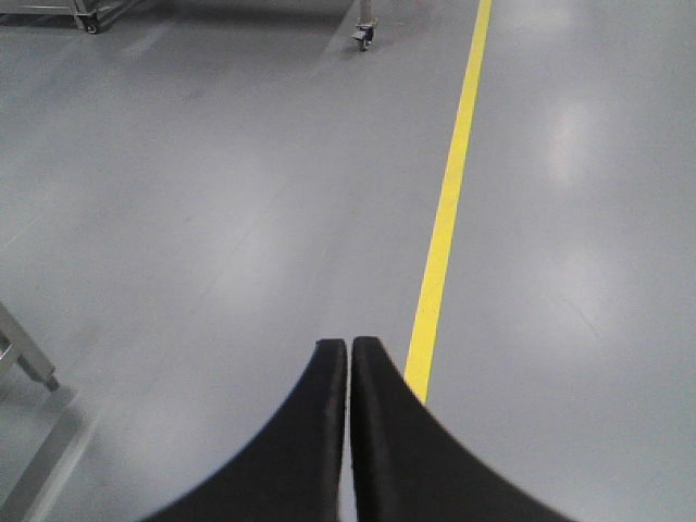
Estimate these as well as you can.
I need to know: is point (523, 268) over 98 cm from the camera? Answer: yes
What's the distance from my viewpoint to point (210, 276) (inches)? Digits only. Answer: 59.7
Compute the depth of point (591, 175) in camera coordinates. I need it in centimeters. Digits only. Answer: 144.9
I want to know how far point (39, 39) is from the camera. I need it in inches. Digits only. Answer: 108.6
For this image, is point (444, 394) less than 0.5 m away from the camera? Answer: no
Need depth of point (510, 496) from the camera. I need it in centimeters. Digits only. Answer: 6.3
